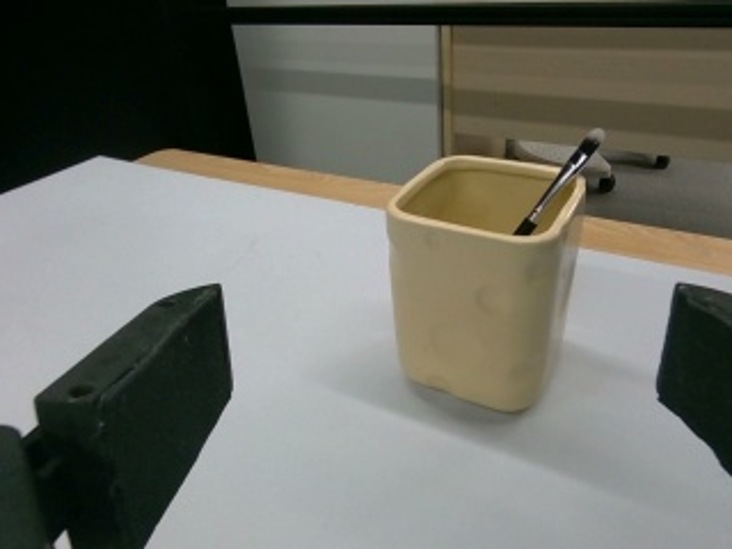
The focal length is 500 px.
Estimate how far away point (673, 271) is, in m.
0.357
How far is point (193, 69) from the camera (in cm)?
146.1
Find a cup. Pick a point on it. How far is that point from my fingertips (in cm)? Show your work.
Where the fingertips would meet: at (441, 303), depth: about 11.2 cm
Cup: at (481, 280), depth: about 21.3 cm
Forward = object depth - fingertip depth = 21.3 - 11.2 = 10.1 cm
Right of the fingertips: about 2.5 cm
Down from the fingertips: about -0.4 cm
Total distance = sqrt(forward^2 + right^2 + down^2) = sqrt(10.1^2 + 2.5^2 + (-0.4)^2) = 10.4 cm
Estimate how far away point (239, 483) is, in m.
0.234
